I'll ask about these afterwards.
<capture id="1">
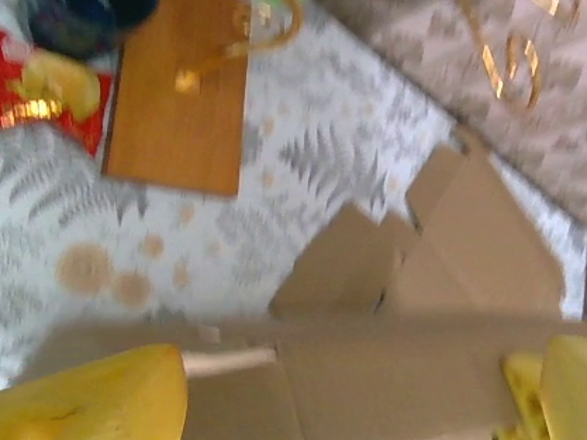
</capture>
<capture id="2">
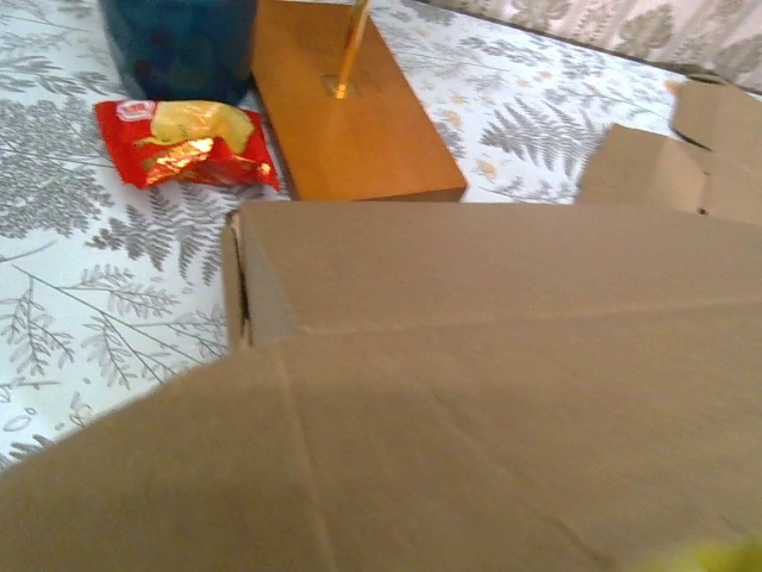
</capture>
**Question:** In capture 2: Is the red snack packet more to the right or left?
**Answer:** left

